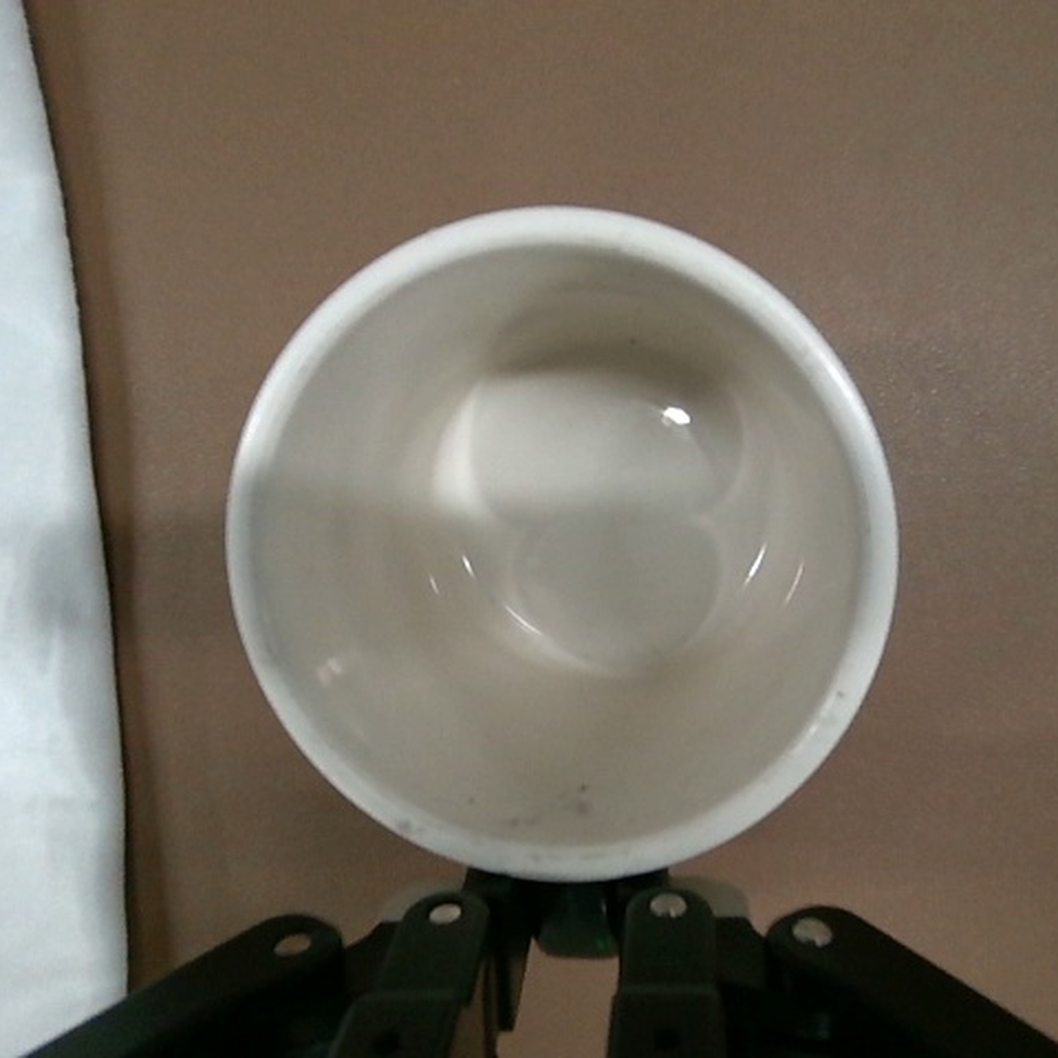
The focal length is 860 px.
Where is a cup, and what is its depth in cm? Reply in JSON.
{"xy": [563, 519], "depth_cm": 20.1}
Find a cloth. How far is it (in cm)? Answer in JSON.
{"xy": [23, 803], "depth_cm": 20.9}
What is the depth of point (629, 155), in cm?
20.3
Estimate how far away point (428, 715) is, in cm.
15.2
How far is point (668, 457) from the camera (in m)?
0.199
